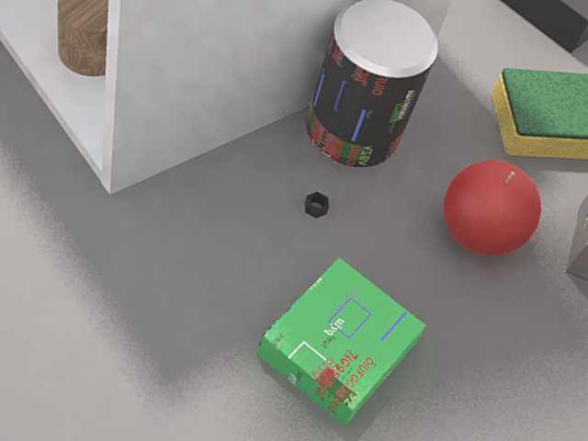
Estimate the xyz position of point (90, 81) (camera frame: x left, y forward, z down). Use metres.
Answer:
(0.151, 0.739, -0.103)

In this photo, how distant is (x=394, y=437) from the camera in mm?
636

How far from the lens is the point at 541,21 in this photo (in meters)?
0.874

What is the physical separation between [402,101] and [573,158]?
187mm

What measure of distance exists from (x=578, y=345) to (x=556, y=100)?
0.671ft

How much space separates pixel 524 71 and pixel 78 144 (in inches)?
14.10

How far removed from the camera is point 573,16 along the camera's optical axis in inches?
33.33

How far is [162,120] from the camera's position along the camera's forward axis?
2.192 feet

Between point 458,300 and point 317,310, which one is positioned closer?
point 317,310

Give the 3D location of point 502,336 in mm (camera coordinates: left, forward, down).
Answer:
(-145, 693, 81)

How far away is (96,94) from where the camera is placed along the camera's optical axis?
733 millimetres

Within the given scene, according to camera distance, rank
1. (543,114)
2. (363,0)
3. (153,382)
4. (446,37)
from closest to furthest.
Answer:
(153,382) → (363,0) → (543,114) → (446,37)

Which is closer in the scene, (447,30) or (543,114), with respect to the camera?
(543,114)

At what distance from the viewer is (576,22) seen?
0.848 metres

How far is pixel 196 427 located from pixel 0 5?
36.9cm

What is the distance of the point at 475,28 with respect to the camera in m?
0.867

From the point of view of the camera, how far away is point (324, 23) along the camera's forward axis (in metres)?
0.700

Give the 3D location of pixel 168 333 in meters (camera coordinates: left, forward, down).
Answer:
(0.082, 0.648, 0.073)

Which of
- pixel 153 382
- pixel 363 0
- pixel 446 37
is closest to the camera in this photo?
pixel 153 382

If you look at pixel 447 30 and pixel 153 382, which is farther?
pixel 447 30

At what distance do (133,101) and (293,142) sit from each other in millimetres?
163

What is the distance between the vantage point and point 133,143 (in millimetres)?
668

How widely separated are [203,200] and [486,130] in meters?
0.244
